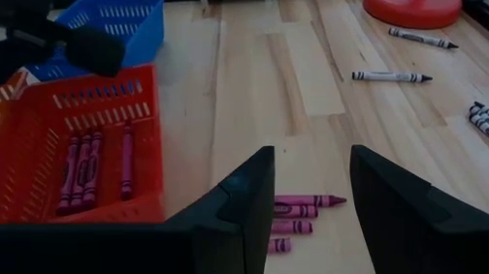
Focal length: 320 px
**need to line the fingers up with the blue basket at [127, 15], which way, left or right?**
left

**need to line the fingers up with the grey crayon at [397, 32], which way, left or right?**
right

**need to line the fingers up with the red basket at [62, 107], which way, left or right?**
left

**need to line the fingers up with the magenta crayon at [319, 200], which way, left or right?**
right

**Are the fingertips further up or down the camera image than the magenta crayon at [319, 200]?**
up

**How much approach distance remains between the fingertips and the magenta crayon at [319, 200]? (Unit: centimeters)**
roughly 10.7 cm

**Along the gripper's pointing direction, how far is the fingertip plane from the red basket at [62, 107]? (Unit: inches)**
roughly 6.7 in

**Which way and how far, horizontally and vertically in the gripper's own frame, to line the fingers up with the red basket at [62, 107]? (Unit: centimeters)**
left 21.3 cm and down 4.7 cm

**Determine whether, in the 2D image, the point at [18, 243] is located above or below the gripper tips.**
below

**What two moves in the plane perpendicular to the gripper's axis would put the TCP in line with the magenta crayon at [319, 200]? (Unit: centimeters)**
right 1.7 cm and down 10.0 cm

